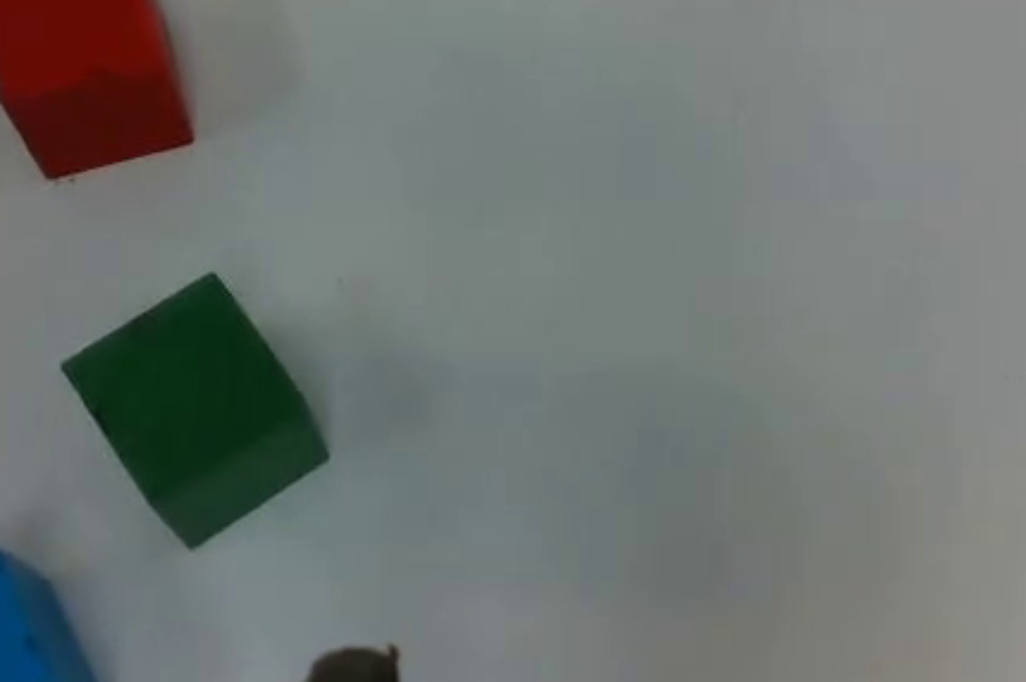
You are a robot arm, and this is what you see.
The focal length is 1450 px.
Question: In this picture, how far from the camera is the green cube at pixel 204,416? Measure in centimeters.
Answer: Somewhere near 39 centimeters.

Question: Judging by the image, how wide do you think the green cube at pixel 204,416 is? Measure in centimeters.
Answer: It measures about 5 centimeters.

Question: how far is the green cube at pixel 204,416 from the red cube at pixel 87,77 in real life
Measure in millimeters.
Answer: Looks like 114 millimeters.

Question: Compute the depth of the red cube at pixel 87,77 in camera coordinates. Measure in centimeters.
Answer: I'd estimate 43 centimeters.

